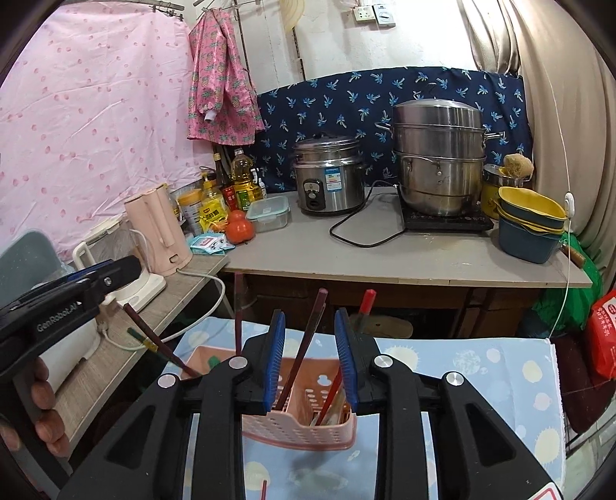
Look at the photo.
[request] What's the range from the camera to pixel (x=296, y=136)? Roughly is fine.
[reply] 95cm
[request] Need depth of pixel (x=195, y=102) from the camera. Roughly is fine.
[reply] 73cm
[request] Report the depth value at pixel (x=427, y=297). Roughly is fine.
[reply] 60cm
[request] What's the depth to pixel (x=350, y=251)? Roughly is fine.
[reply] 60cm
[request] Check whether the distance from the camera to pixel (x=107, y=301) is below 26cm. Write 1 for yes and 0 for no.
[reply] 0
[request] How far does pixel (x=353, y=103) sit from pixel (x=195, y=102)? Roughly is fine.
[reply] 64cm
